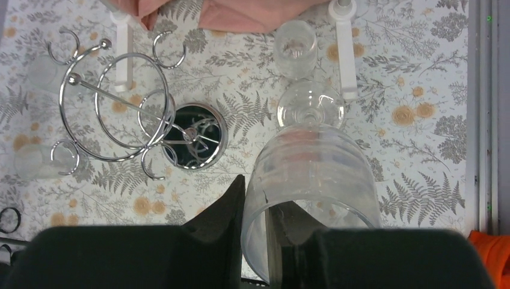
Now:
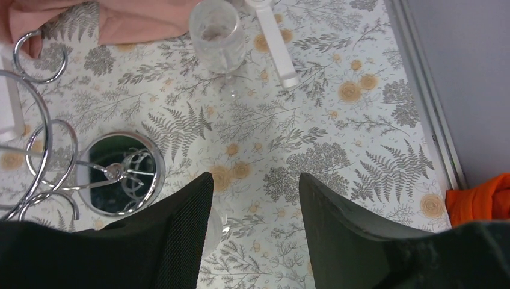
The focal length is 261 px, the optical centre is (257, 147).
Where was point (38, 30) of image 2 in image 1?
[156, 8]
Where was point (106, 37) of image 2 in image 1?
[205, 22]
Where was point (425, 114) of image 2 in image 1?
[475, 154]
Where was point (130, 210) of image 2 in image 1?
[193, 167]
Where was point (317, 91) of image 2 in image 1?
[372, 107]
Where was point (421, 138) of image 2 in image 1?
[461, 176]
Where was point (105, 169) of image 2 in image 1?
[184, 131]
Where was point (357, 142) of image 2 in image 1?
[396, 163]
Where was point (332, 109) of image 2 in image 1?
[381, 127]
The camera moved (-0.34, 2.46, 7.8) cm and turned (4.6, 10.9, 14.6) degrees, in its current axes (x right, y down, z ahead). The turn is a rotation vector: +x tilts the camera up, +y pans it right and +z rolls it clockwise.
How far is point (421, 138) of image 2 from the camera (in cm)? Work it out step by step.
In image 1: (461, 176)
Lens distortion: small
Without the rotation = (461, 176) rotated by (-4.6, -10.9, -14.6) degrees = (395, 152)
Parallax in x = 395 − 421 = -26 px
Pixels from centre = 395 − 257 = 138 px
Depth = (focal length × move right − pixels from centre × move ahead) / parallax = (261 × (-0.34) − 138 × 7.8) / (-26) = (-88.74 − 1076.4) / (-26) = -1165.14 / (-26) = 44.8 cm
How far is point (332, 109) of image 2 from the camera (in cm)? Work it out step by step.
In image 1: (381, 127)
Lens distortion: small
Without the rotation = (381, 127) rotated by (-4.6, -10.9, -14.6) degrees = (319, 126)
Parallax in y = 126 − 109 = 17 px
Pixels from centre = 126 − 147 = -21 px
Depth = (focal length × move down − pixels from centre × move ahead) / parallax = (261 × 2.46 − (-21) × 7.8) / 17 = (642.06 − (-163.8)) / 17 = 805.86 / 17 = 47.4 cm
